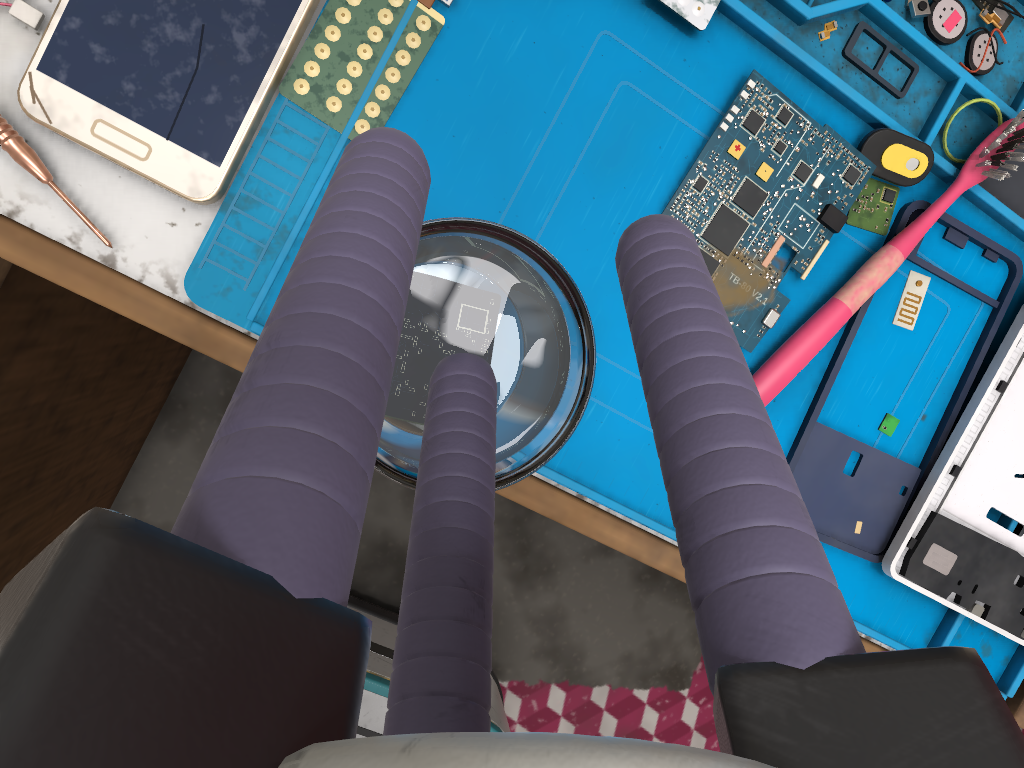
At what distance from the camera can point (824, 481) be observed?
0.289m

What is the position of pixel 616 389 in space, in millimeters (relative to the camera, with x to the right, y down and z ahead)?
(45, 2, 266)

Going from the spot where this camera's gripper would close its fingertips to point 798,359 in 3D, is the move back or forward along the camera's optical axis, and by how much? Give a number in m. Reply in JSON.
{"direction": "forward", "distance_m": 0.129}

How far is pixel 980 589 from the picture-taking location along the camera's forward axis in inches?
11.94

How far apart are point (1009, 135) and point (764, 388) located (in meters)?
0.156

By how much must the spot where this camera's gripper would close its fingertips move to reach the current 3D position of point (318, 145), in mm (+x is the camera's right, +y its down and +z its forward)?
(-71, -62, 91)

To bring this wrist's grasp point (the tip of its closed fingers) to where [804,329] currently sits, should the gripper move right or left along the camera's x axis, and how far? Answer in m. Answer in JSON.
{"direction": "right", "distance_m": 0.131}

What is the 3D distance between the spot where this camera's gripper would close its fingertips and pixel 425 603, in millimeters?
75

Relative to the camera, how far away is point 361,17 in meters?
0.226

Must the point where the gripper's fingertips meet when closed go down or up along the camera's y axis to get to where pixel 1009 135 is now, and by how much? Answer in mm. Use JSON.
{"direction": "up", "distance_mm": 82}

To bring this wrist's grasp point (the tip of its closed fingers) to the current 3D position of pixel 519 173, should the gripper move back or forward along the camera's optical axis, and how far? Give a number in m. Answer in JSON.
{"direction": "forward", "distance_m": 0.107}

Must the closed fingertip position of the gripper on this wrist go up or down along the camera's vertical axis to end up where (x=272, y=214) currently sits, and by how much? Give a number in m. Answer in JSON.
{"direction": "up", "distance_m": 0.036}

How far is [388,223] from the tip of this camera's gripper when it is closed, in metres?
0.051

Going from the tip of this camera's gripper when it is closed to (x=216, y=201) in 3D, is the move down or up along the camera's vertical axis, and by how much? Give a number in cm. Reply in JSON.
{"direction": "up", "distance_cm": 4.0}

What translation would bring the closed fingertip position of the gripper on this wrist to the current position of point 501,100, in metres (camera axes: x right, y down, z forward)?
(-0.002, -0.084, 0.102)

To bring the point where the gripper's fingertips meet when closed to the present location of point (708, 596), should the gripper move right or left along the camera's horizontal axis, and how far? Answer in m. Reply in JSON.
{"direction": "right", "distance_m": 0.025}

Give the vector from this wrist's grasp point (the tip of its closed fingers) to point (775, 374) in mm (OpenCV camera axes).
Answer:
(117, 24, 129)

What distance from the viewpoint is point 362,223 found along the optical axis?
87 mm
